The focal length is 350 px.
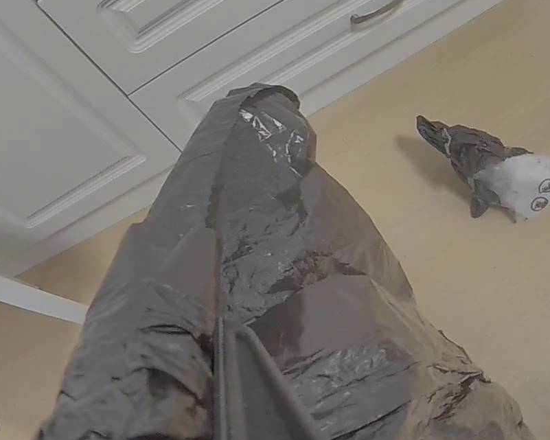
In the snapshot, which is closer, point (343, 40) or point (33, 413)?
point (343, 40)

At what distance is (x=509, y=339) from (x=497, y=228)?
0.497 ft

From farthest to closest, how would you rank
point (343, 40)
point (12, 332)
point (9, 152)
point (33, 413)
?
point (12, 332)
point (33, 413)
point (343, 40)
point (9, 152)

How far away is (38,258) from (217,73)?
59.6cm

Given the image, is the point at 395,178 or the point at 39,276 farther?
the point at 39,276

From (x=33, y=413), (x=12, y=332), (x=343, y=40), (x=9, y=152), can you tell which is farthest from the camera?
(x=12, y=332)

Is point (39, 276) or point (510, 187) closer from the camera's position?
point (510, 187)

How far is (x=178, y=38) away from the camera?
0.41 metres

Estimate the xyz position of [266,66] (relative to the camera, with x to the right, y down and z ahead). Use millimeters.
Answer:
(-7, -229, 506)

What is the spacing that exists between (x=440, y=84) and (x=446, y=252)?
0.984ft

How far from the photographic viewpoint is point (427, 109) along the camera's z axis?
1.925 feet

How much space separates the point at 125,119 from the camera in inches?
18.99

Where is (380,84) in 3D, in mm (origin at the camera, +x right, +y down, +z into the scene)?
(204, -242, 630)

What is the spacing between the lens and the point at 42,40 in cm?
32.7

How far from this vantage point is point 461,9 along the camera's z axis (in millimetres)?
568

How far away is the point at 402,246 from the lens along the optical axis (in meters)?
0.53

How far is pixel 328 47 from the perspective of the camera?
0.52 m

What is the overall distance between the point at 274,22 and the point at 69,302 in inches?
18.17

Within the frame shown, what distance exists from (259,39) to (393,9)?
23.5cm

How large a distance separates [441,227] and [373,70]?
304 mm

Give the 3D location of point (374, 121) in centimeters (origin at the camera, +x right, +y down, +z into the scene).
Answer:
(17.9, -16.6, 61.1)

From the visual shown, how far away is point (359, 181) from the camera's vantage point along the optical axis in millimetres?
583

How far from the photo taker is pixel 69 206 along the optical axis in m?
0.60
